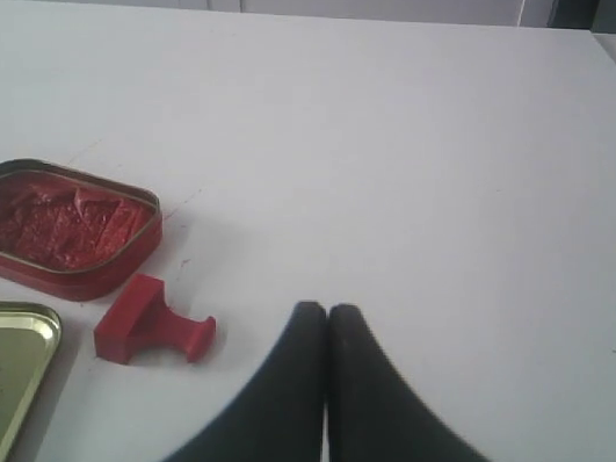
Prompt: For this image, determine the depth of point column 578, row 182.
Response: 41.9cm

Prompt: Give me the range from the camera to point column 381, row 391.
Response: 7.8cm

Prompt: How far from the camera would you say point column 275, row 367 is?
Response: 8.8cm

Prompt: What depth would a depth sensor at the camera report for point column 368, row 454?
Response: 6.4cm

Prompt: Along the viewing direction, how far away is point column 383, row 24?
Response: 65.9cm

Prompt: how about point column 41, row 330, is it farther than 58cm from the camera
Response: no

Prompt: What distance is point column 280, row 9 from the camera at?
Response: 92.5cm

